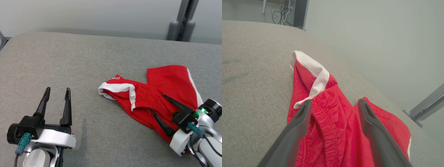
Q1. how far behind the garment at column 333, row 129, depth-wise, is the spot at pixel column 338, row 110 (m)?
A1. approximately 0.027 m

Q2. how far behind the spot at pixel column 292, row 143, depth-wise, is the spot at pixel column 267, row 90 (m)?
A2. approximately 0.142 m

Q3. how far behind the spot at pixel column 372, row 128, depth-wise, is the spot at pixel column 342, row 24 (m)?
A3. approximately 0.654 m

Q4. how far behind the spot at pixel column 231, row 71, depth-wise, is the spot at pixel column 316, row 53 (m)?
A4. approximately 0.177 m

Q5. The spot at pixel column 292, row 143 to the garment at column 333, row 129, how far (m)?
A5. approximately 0.083 m

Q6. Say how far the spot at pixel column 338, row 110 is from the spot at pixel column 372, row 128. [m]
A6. approximately 0.099 m

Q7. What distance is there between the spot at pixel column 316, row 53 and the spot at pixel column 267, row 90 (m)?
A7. approximately 0.227 m

